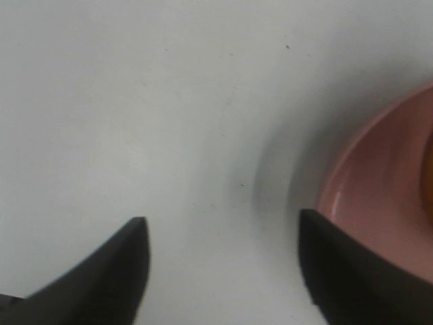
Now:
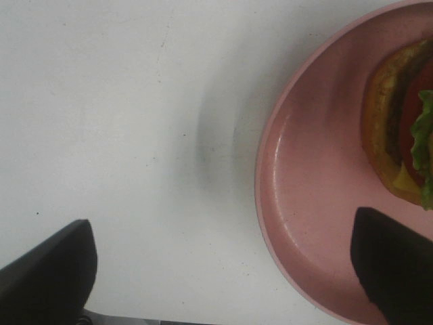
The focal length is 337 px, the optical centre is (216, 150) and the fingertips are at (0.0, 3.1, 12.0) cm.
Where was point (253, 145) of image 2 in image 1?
[310, 199]
